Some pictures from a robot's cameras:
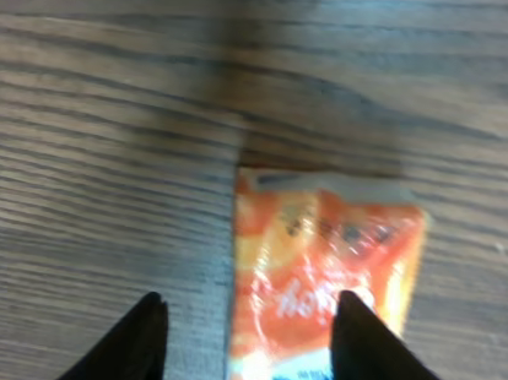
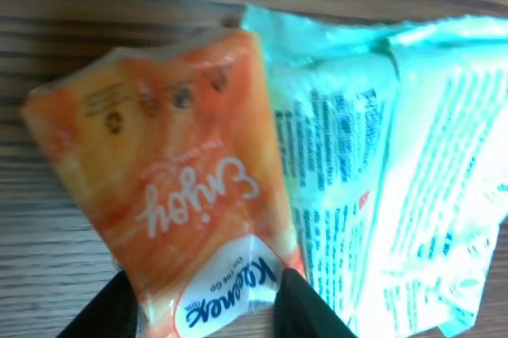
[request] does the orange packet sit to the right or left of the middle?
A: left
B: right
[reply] A
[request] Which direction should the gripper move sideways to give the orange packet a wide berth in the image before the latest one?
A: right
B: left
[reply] B
